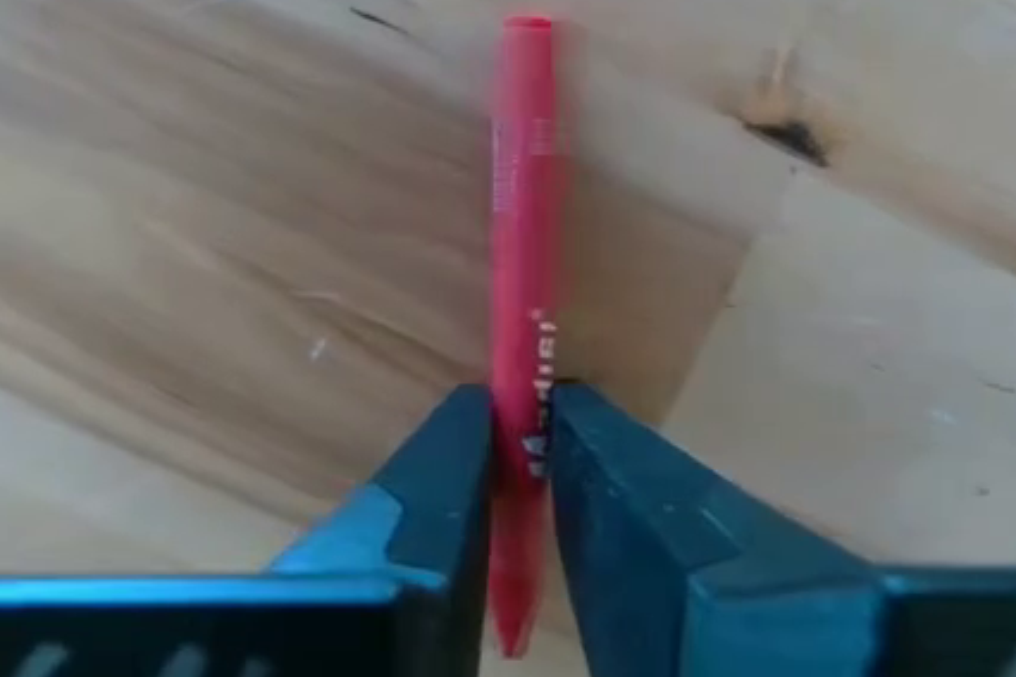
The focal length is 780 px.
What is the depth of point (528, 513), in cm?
9.5
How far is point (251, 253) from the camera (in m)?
0.104
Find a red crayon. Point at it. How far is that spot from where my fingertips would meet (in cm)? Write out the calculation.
Where the fingertips would meet: at (526, 411), depth ≈ 10.9 cm
Red crayon: at (528, 168), depth ≈ 9.0 cm
Forward = object depth − fingertip depth = 9.0 − 10.9 = -1.9 cm
Right of the fingertips ≈ -0.2 cm
Down from the fingertips ≈ -3.2 cm
Straight-line distance = √(forward² + right² + down²) = √((-1.9)² + (-0.2)² + (-3.2)²) = 3.7 cm
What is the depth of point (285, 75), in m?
0.101
